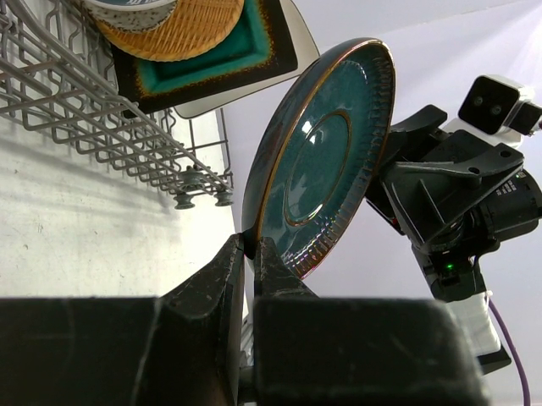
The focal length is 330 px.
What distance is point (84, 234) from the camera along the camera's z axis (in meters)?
0.301

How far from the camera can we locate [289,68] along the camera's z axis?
0.368m

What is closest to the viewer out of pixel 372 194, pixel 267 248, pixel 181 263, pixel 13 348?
pixel 13 348

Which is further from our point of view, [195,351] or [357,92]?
[357,92]

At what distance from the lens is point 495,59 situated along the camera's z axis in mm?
866

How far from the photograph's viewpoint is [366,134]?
0.724 ft

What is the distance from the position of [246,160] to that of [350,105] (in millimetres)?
766

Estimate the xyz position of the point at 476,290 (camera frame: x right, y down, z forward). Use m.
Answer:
(0.246, 0.098, 0.383)

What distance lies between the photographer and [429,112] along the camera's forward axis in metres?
0.294

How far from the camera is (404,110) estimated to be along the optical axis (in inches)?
35.10

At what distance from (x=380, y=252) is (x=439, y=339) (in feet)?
2.967

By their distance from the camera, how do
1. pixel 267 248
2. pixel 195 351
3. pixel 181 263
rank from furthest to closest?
pixel 181 263, pixel 267 248, pixel 195 351

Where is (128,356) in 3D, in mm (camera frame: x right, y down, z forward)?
(-13, 15, 32)

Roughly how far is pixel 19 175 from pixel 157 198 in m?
0.226

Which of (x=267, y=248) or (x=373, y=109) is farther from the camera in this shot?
(x=373, y=109)

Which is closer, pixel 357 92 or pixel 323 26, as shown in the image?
pixel 357 92

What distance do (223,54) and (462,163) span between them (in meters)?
0.279

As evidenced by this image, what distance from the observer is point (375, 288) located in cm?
87.3

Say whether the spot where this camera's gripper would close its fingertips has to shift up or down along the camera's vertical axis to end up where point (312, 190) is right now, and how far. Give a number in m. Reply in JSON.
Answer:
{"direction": "up", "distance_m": 0.026}

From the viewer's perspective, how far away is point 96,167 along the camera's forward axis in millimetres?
336

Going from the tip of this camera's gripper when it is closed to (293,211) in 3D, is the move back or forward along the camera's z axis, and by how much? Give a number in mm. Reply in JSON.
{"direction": "forward", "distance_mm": 47}

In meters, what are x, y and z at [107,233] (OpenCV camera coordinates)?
(-0.159, 0.028, 0.335)

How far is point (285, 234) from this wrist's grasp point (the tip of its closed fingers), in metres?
0.051

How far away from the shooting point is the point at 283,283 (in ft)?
0.293

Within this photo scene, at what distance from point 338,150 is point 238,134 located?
77.7cm

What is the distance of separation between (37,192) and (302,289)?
0.255 m

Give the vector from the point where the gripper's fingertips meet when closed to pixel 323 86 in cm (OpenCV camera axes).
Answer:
(3.4, -7.5, 1.1)
